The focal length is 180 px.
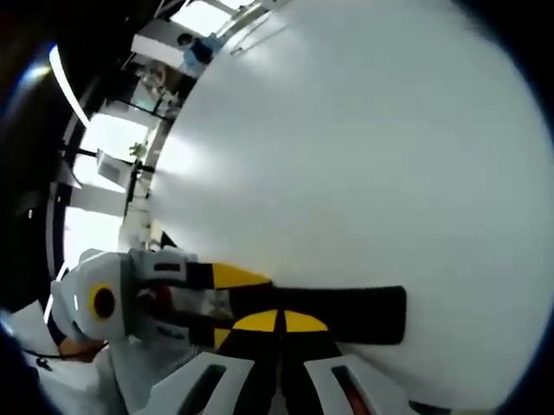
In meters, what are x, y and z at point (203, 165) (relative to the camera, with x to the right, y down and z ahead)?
(-0.136, -0.105, 0.304)

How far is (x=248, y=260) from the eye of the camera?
18.4 centimetres

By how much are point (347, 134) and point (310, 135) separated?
0.039 m

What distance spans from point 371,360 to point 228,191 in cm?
23.8

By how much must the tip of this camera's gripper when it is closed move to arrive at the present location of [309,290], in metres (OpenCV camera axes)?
(0.011, -0.006, -0.001)

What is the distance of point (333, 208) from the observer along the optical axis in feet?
0.442

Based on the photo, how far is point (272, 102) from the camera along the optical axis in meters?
0.211

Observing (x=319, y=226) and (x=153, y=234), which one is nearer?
(x=319, y=226)

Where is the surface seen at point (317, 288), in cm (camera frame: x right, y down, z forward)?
(3.0, 5.0, 13.2)

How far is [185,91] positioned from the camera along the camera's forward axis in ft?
5.077

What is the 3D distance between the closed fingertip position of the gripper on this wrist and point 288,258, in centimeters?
3.6

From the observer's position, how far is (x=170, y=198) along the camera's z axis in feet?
1.349

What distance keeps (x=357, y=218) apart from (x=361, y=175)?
33 mm

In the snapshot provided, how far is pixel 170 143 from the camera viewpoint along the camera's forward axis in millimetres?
601

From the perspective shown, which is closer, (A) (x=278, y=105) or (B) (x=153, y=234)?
(A) (x=278, y=105)

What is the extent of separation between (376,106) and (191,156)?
0.378 metres

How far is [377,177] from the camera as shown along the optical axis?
0.377 feet

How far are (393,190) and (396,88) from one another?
103mm

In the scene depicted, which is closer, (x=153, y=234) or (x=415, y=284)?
(x=415, y=284)

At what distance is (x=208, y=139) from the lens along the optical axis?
0.321 m

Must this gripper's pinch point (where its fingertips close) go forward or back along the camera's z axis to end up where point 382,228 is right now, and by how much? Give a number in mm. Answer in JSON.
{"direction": "back", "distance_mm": 19}

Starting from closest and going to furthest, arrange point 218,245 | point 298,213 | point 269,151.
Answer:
point 298,213, point 269,151, point 218,245

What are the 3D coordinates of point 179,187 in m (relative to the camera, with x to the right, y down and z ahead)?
(-0.228, -0.082, 0.373)

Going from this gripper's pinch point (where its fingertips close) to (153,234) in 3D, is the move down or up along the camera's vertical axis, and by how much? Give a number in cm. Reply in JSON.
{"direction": "down", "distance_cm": 13.1}

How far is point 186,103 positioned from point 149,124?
2312mm

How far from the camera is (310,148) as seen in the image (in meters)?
0.158

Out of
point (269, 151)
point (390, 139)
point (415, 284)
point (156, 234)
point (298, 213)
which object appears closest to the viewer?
point (415, 284)
